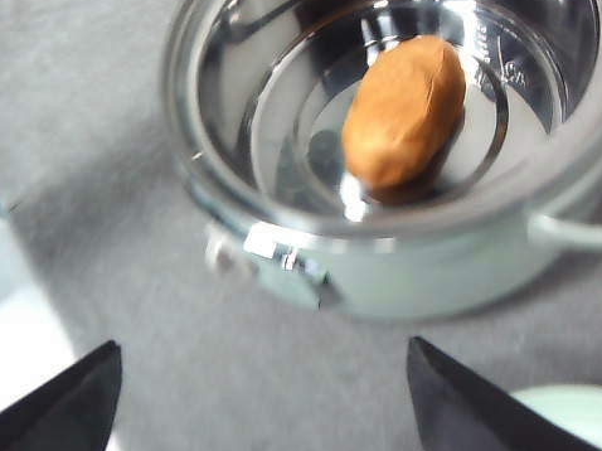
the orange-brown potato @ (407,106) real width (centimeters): 6
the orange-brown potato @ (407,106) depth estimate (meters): 0.30
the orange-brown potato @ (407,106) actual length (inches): 3
